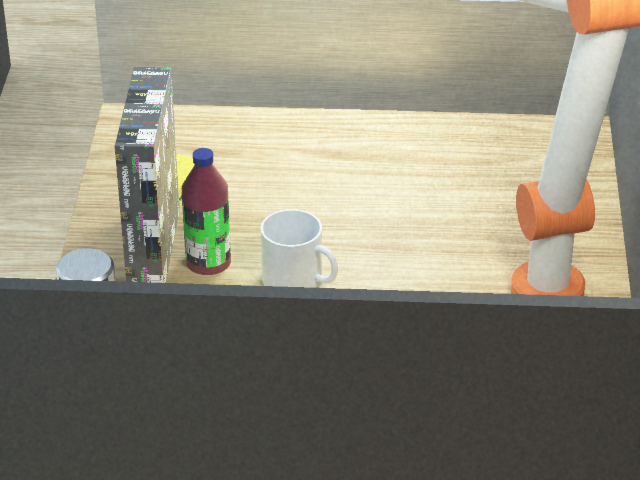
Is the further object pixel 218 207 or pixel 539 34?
pixel 539 34

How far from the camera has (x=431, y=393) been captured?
2.197 metres

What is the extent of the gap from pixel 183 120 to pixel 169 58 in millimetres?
129

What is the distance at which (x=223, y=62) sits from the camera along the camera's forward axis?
3.161 meters

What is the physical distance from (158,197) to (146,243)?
7.9cm

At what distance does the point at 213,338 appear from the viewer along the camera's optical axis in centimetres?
216.3

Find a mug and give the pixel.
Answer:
(294, 250)

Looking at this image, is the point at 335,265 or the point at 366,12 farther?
the point at 366,12

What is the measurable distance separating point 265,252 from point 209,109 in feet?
1.612

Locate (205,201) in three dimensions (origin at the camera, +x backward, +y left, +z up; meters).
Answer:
(-2.691, 0.165, 0.056)

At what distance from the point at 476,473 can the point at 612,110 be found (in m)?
0.971

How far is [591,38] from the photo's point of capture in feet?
7.606

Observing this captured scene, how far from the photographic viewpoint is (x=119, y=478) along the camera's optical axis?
2.312 meters

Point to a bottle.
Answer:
[206, 216]

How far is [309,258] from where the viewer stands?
270.0 cm

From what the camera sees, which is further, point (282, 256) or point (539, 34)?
point (539, 34)

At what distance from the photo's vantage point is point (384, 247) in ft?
9.270

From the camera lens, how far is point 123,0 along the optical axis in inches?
121.97

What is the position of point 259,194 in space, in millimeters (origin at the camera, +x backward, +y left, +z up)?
(-2934, 95, 72)
